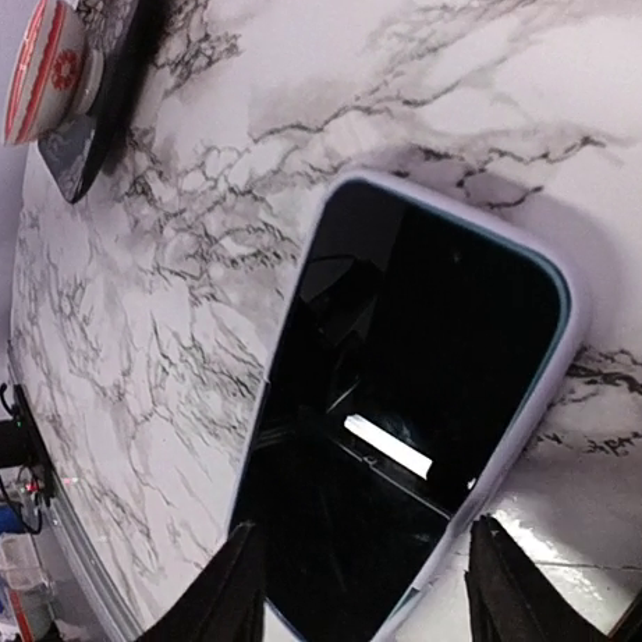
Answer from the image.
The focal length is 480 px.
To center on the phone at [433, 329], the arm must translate right.
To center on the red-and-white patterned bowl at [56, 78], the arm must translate left.
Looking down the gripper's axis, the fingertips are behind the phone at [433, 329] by 2.9 cm.
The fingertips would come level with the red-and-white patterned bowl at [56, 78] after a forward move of 21.5 cm.
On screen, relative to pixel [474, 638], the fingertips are higher.
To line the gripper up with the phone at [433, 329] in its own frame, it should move 1.5 cm to the right and 3.7 cm up.
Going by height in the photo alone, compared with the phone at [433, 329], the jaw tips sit lower.
